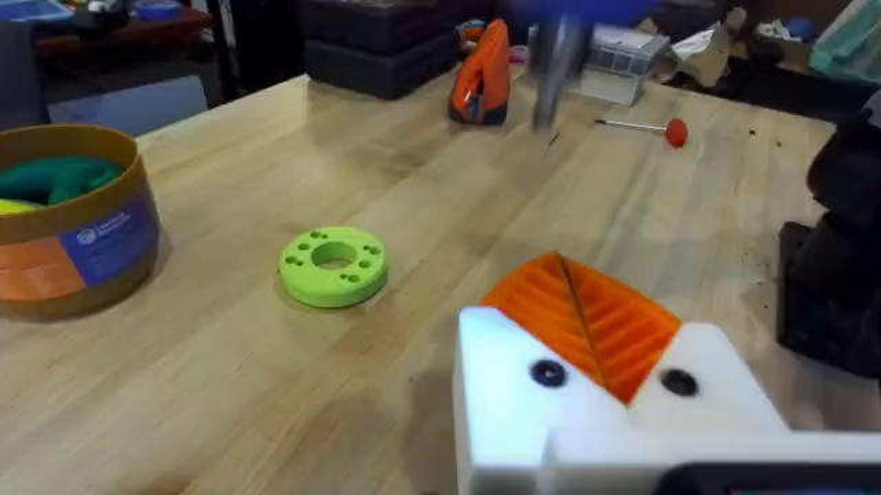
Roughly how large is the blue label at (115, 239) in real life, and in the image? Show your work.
Actual size ≈ 6.8 cm
Endpoints: (73, 262), (156, 219)
Apparent size = √((156 - 73)² + (262 - 219)²) = 93 px
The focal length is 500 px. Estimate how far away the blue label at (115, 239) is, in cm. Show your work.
Depth = focal length × actual size / apparent size = 500 × 6.8 / 93 = 36.6 cm
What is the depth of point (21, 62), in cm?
92.4
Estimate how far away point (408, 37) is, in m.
0.735
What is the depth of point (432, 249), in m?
0.466
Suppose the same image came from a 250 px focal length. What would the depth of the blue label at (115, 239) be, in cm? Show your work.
Depth = focal length × actual size / apparent size = 250 × 6.8 / 93 = 18.3 cm
